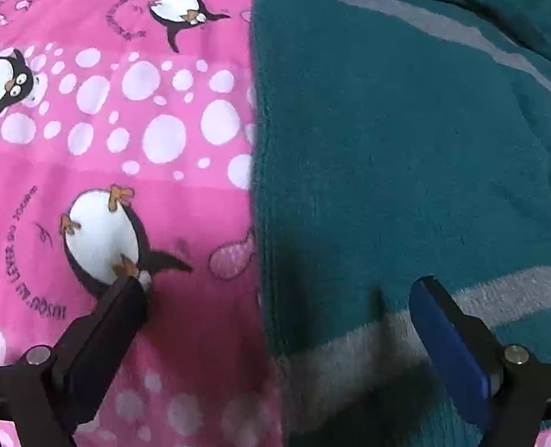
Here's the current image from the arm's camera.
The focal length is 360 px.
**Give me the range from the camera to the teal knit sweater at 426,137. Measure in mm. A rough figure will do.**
Approximately 176 mm.

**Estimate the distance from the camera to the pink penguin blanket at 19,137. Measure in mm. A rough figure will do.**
Approximately 125 mm.

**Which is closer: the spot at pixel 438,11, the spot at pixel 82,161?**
The spot at pixel 82,161.

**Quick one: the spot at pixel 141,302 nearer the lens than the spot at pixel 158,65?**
Yes.

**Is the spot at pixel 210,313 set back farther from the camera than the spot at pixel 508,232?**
No.

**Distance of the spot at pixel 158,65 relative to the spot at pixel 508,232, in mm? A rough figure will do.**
Approximately 205 mm.

